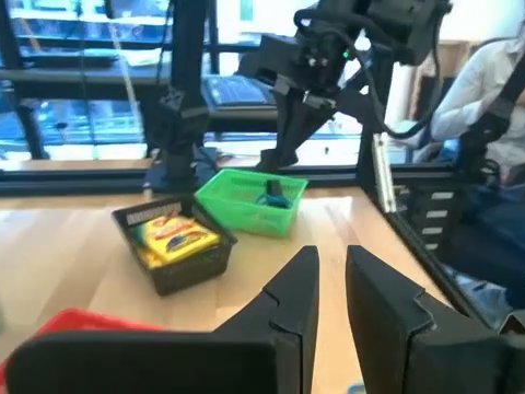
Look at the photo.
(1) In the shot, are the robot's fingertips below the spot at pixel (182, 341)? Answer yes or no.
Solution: no
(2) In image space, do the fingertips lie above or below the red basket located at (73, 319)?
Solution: above
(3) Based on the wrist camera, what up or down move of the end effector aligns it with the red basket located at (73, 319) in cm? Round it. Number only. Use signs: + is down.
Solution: 15
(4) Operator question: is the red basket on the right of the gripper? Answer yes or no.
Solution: no
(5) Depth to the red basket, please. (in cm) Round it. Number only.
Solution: 31
